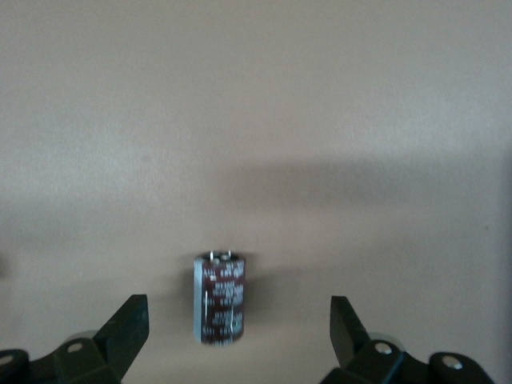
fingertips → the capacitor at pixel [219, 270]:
25 mm.
